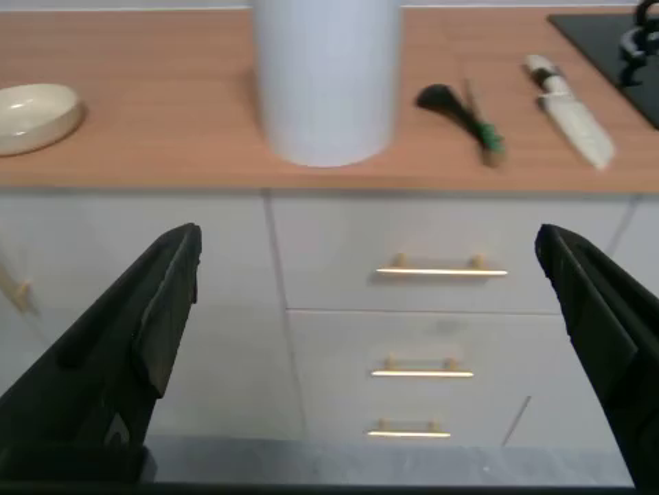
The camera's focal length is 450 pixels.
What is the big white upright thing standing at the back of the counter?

A white cylinder

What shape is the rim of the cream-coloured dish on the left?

Round

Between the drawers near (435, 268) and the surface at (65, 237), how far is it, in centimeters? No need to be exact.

About 46 cm.

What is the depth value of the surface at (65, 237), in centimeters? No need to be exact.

56 cm or so.

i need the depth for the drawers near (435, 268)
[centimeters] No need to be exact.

Depth: 55 cm.

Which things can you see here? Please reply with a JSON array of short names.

["shallow dish", "white cylinder", "dark-bristled brush", "white-bladed utensil", "wooden countertop", "white drawers", "gold handles", "black gripper fingers"]

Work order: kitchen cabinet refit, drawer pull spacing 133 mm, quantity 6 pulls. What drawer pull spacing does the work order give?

The work order gives a drawer pull spacing of 133 mm.

